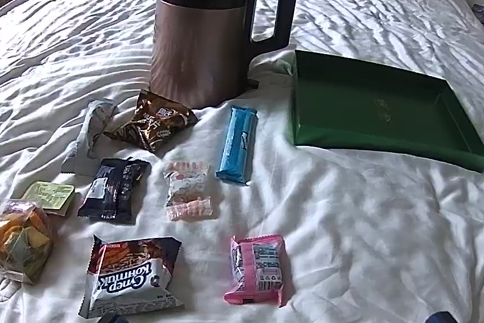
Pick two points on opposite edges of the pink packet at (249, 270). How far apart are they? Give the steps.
Actual size: about 4.5 cm
Edges: (231, 270), (282, 270)
Apparent size = 282 - 231 = 51 px
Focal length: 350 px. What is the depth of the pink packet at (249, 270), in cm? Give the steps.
Depth = focal length * actual size / apparent size = 350 * 4.5 / 51 = 30.9 cm
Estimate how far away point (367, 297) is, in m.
0.307
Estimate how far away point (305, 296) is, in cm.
30.8
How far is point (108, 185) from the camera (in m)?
0.335
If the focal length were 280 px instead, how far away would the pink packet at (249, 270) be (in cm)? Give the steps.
Depth = focal length * actual size / apparent size = 280 * 4.5 / 51 = 24.7 cm
